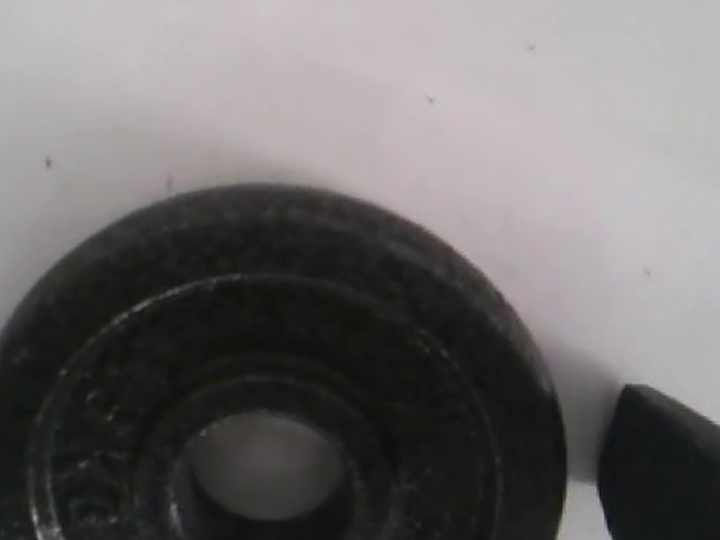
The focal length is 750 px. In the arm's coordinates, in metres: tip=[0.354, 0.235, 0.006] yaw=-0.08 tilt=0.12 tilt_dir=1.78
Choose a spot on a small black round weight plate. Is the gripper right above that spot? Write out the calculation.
Small black round weight plate: at (304, 307)
Going straight down, the gripper lands at: (300, 435)
Offset right in the image ≈ 0.000 m
Offset up in the image ≈ 0.025 m
Image right, in the arm's axes = (cos(yaw), sin(yaw)) = (cos(-0.08), sin(-0.08)) = (0.997, -0.080)
Image up, in the arm's axes = (-sin(yaw), cos(yaw)) = (0.080, 0.997)
Move = offset right × image right + offset up × image up = 0.000 × (0.997, -0.080) + 0.025 × (0.080, 0.997) = (0.002, 0.025) m
Target = tip + move = (0.354, 0.235) + (0.002, 0.025) = (0.356, 0.260) m
Length of the move = √(0.002² + 0.025²) = 0.025 m
Lined up (within 0.02 m)? 0.025 ≥ 0.02, so no
